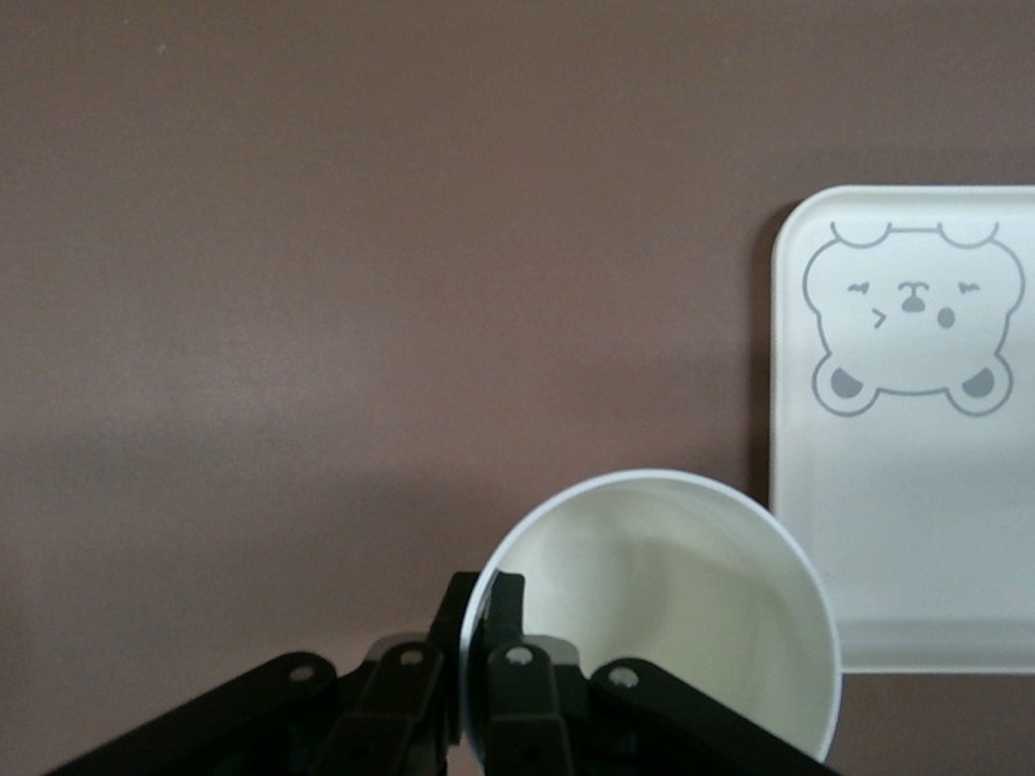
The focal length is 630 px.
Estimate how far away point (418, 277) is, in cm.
29.6
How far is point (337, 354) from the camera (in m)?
0.297
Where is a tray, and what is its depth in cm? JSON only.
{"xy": [903, 299], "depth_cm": 29.0}
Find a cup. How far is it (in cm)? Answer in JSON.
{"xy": [659, 566], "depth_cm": 20.0}
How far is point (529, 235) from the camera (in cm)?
29.5
